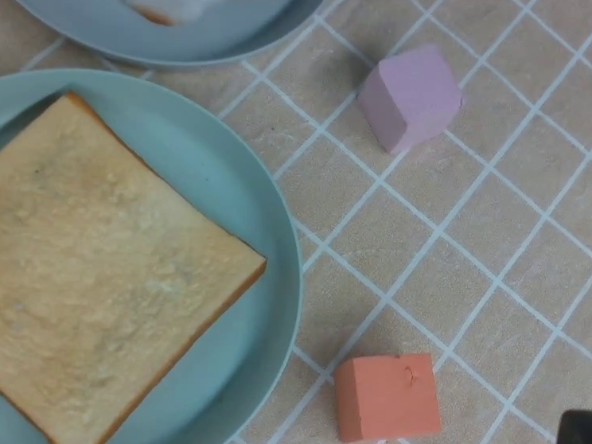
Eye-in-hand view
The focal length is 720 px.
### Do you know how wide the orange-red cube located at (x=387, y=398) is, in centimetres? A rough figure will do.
5

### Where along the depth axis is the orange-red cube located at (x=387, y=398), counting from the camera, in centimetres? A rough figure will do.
30

